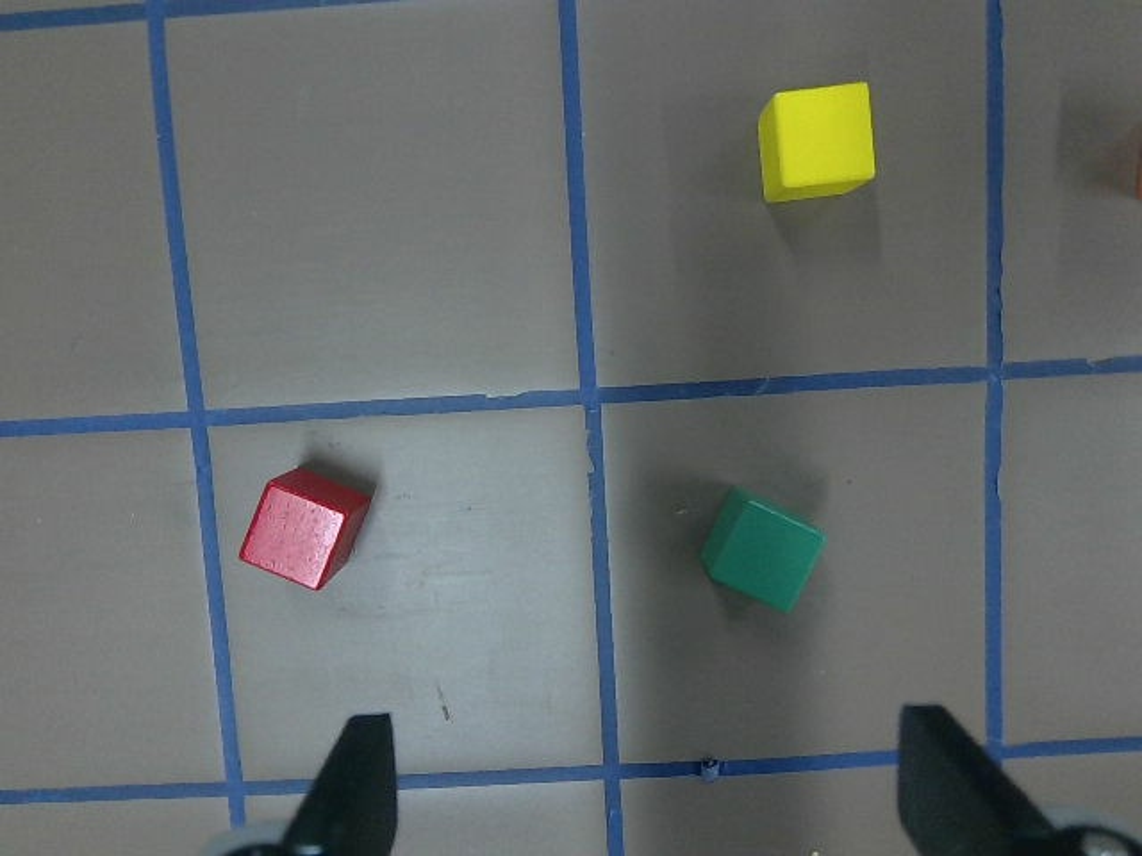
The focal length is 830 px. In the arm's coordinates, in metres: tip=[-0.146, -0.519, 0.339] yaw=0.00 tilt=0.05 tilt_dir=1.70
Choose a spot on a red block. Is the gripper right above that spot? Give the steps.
Red block: pixel (307, 518)
Spot straight below the gripper: (604, 491)
Gap right in the image ≈ -0.166 m
Gap up in the image ≈ -0.006 m
Image right, in the arm's axes = (cos(yaw), sin(yaw)) = (cos(0.00), sin(0.00)) = (1.000, 0.000)
Image up, in the arm's axes = (-sin(yaw), cos(yaw)) = (0.000, 1.000)
Move = gap right × image right + gap up × image up = -0.166 × (1.000, 0.000) + (-0.006) × (0.000, 1.000) = (-0.166, -0.006) m
New position = tip + move = (-0.146, -0.519) + (-0.166, -0.006) = (-0.312, -0.525) m
Distance to move = √((-0.166)² + (-0.006)²) = 0.166 m
Lined up (within 0.02 m)? 0.166 ≥ 0.02, so no
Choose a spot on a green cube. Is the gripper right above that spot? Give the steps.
Green cube: pixel (762, 551)
Spot straight below the gripper: (604, 491)
Gap right in the image ≈ 0.086 m
Gap up in the image ≈ -0.028 m
Image right, in the arm's axes = (cos(yaw), sin(yaw)) = (cos(0.00), sin(0.00)) = (1.000, 0.000)
Image up, in the arm's axes = (-sin(yaw), cos(yaw)) = (0.000, 1.000)
Move = gap right × image right + gap up × image up = 0.086 × (1.000, 0.000) + (-0.028) × (0.000, 1.000) = (0.086, -0.028) m
New position = tip + move = (-0.146, -0.519) + (0.086, -0.028) = (-0.060, -0.547) m
Distance to move = √(0.086² + (-0.028)²) = 0.090 m
Lined up (within 0.02 m)? 0.090 ≥ 0.02, so no
